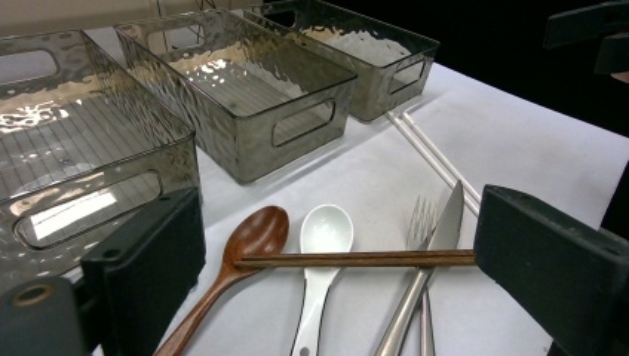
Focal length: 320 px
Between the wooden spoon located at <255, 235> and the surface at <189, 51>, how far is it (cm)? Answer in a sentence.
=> The segment joining the surface at <189, 51> and the wooden spoon located at <255, 235> has a length of 33.9 cm.
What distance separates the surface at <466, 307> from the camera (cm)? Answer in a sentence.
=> Relative to the camera, the surface at <466, 307> sits at a depth of 24.0 cm.
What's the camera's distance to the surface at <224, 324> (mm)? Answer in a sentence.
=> The z-distance from the camera to the surface at <224, 324> is 212 mm.
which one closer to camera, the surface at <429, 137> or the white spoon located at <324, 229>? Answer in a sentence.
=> Looking at the surface at <429, 137> and the white spoon located at <324, 229>, the camera sits closer to the white spoon located at <324, 229>.
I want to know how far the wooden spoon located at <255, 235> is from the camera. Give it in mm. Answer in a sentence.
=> From the lens, the wooden spoon located at <255, 235> is about 249 mm away.
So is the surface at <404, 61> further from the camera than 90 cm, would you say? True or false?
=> false
